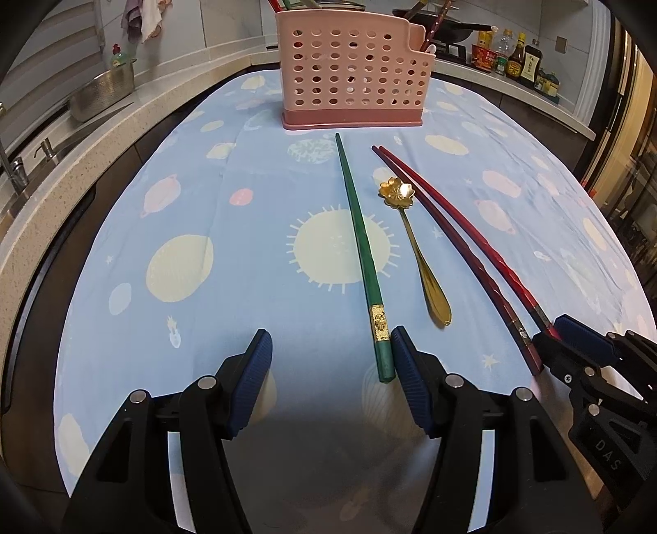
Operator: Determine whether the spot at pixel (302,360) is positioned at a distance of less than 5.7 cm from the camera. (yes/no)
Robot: no
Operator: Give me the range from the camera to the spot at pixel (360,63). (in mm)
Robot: 206 mm
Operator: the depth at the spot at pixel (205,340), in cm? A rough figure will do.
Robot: 12 cm
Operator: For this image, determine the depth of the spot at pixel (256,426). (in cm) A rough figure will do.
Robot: 10 cm
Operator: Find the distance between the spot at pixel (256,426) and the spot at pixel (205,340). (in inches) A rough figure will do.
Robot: 2 in
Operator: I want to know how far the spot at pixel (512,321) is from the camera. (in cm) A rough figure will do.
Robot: 12 cm
